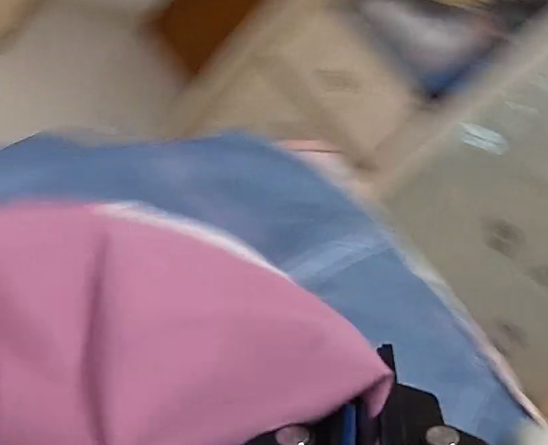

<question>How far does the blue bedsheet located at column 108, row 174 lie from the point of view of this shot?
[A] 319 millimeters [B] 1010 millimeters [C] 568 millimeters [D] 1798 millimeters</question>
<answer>[A]</answer>
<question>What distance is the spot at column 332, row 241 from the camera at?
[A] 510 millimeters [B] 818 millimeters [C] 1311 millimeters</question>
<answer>[A]</answer>
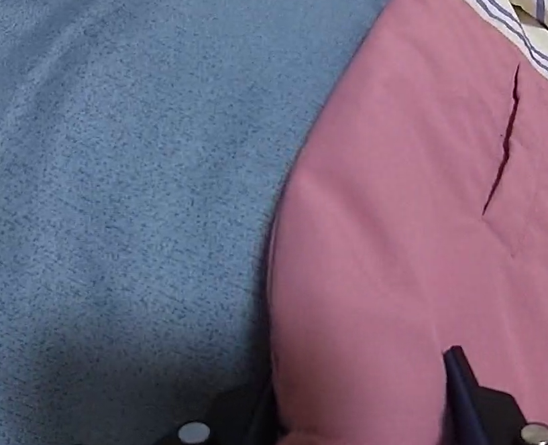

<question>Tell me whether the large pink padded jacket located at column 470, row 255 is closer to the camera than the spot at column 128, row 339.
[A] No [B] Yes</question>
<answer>[A]</answer>
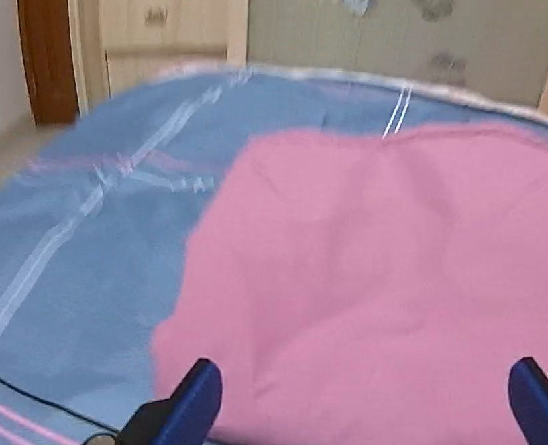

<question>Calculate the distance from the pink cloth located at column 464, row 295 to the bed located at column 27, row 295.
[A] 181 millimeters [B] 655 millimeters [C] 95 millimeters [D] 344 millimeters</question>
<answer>[D]</answer>
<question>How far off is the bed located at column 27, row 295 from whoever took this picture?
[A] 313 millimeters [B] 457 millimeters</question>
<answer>[A]</answer>
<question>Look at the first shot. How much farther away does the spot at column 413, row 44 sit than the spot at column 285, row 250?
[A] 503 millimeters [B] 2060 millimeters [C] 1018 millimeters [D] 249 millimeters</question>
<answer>[A]</answer>
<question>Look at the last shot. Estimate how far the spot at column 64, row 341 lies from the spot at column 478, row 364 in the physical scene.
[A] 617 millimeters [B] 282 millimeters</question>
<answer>[B]</answer>
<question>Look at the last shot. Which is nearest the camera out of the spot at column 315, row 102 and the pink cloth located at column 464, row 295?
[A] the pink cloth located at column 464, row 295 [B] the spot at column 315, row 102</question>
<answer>[A]</answer>
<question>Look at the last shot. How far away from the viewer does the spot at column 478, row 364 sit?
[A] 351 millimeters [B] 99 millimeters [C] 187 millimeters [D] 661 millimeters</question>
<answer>[C]</answer>
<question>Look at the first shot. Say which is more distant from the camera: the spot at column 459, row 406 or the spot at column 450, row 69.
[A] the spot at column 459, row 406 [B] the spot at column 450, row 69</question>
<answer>[B]</answer>
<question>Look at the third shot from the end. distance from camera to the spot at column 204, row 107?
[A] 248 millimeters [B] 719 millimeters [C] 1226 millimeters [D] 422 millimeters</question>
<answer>[C]</answer>
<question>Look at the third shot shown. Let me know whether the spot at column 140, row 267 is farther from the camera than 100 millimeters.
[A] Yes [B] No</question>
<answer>[A]</answer>
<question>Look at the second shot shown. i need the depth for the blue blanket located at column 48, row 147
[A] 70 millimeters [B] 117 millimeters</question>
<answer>[B]</answer>
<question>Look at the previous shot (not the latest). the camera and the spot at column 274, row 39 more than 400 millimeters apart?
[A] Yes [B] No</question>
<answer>[B]</answer>
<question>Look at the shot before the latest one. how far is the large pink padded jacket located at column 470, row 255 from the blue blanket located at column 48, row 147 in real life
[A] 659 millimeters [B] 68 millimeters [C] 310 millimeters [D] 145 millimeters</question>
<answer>[D]</answer>
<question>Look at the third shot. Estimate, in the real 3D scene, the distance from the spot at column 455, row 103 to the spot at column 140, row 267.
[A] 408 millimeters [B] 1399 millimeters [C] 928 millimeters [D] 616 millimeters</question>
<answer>[D]</answer>
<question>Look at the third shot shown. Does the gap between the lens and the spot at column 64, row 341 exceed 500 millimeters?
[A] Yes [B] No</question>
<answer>[B]</answer>
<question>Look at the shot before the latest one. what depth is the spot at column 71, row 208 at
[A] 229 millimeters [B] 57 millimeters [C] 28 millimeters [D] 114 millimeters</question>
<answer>[D]</answer>
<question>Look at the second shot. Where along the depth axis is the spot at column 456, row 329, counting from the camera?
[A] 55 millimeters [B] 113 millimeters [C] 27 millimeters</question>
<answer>[B]</answer>
